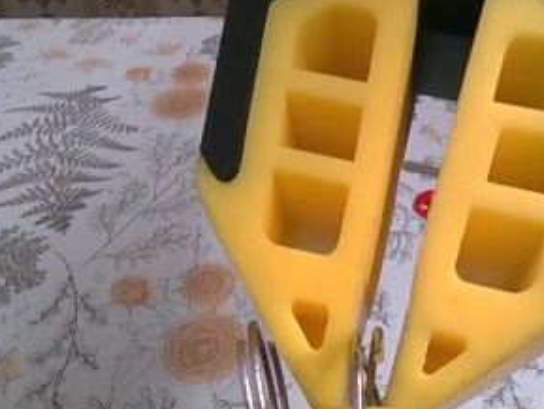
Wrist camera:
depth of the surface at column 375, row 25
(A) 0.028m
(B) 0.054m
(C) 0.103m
C
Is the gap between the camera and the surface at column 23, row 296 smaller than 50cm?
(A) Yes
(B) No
A
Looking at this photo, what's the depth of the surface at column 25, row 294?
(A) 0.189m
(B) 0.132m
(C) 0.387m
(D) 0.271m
C
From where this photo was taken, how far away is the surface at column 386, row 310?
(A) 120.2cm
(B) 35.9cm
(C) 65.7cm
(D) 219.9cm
B
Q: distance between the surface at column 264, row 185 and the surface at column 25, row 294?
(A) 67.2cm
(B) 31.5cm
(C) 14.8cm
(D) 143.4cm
B
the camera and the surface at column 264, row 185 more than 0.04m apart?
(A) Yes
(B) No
A
